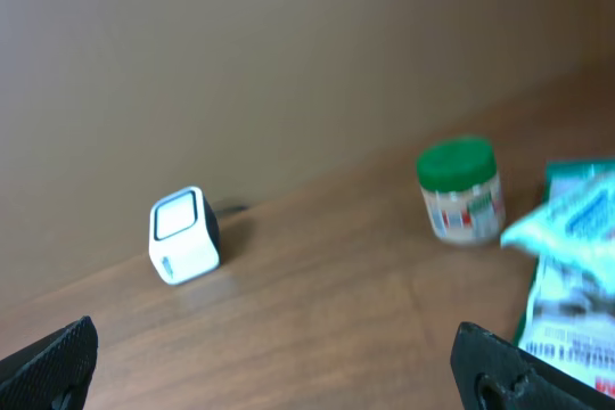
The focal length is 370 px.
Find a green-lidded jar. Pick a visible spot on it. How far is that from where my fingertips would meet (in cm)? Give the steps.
Where the fingertips would meet: at (273, 339), depth ≈ 9.5 cm
Green-lidded jar: at (456, 165), depth ≈ 31.9 cm
Forward = object depth - fingertip depth = 31.9 - 9.5 = 22.4 cm
Right of the fingertips ≈ 15.8 cm
Down from the fingertips ≈ -6.8 cm
Straight-line distance = √(forward² + right² + down²) = √(22.4² + 15.8² + (-6.8)²) = 28.2 cm
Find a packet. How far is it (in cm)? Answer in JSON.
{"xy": [582, 229], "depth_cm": 26.6}
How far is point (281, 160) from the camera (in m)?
0.615
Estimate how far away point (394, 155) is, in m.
0.576
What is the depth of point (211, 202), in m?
0.643
